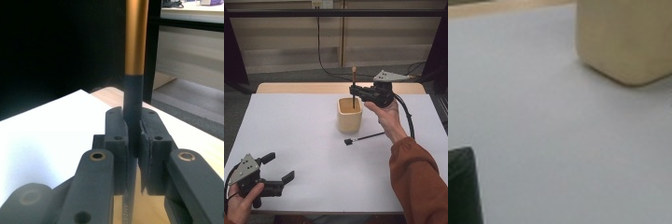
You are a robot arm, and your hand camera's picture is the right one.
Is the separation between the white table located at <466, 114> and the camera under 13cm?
No.

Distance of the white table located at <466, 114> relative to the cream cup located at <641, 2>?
About 14.8cm.

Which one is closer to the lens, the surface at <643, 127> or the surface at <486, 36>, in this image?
The nearer one is the surface at <643, 127>.

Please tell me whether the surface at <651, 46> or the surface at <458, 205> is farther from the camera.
The surface at <651, 46> is further.

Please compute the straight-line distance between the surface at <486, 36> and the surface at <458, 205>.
It's about 36.9cm.

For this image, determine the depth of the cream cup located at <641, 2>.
Estimated at 31.7cm.

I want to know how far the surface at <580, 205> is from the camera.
About 23.8cm from the camera.

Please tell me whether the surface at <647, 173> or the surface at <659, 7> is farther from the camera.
The surface at <659, 7> is further away.

